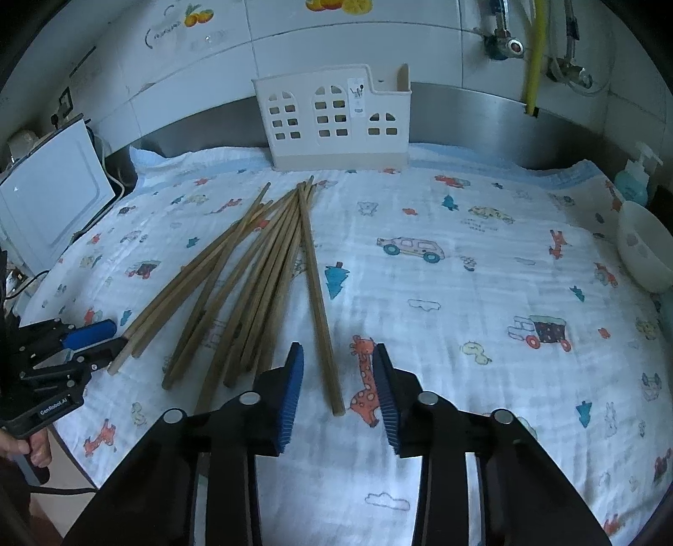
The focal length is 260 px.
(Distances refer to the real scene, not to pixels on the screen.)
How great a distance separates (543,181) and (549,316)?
268 millimetres

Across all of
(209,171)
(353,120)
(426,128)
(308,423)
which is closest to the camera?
(308,423)

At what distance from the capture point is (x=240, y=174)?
35.1 centimetres

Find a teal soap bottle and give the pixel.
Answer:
[635, 181]

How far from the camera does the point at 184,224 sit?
0.28 metres

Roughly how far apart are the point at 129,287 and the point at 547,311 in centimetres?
38.6

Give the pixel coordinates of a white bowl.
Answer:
(644, 252)

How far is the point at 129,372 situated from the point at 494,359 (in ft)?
0.86

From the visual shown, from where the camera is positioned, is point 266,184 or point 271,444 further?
point 266,184

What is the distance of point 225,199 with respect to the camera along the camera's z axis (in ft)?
0.99

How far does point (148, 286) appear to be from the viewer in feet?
0.69

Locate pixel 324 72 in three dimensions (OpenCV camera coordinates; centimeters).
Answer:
(-1.1, -23.8, 21.6)

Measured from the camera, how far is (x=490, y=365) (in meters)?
0.13

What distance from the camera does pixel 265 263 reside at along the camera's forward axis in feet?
0.68

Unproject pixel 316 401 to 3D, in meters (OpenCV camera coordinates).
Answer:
(-0.010, 0.063, 0.131)

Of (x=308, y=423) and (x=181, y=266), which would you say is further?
(x=181, y=266)

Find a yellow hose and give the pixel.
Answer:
(534, 51)

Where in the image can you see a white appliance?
[51, 202]

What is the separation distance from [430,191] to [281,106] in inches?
8.20

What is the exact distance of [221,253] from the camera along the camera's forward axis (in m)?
0.22

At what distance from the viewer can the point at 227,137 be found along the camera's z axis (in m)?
0.39
